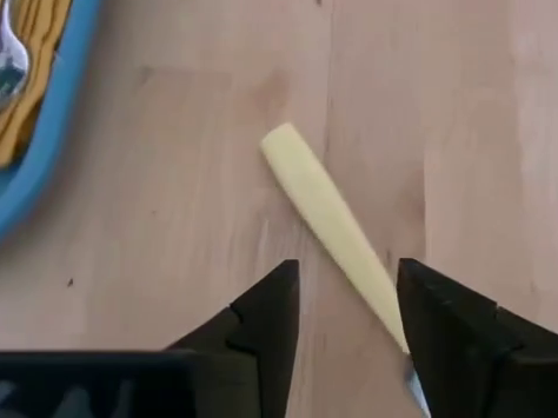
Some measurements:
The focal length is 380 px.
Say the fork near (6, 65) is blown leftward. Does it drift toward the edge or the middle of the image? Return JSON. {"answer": "the edge"}
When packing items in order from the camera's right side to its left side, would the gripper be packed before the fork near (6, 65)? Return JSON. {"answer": "yes"}
